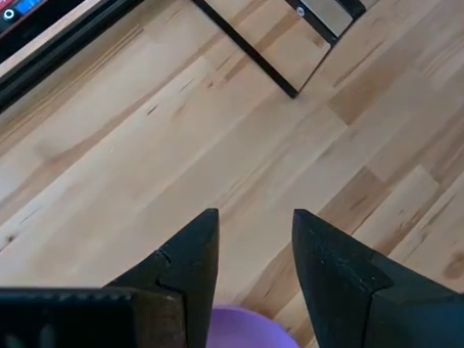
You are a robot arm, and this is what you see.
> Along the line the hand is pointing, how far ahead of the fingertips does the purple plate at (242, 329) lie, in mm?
163 mm.
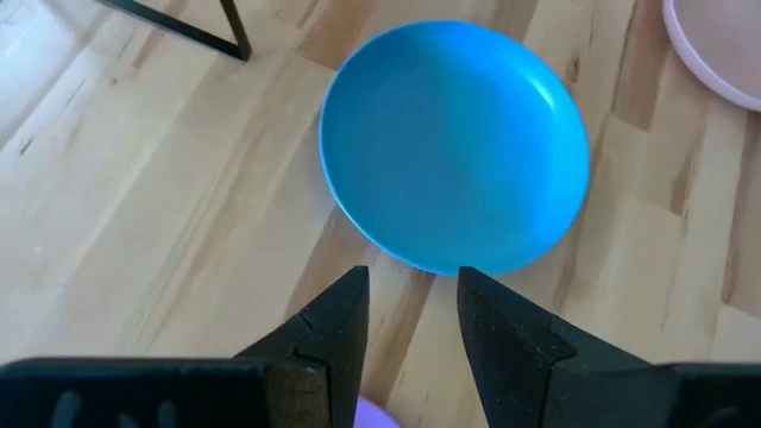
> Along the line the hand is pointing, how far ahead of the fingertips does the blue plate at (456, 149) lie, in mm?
206 mm.
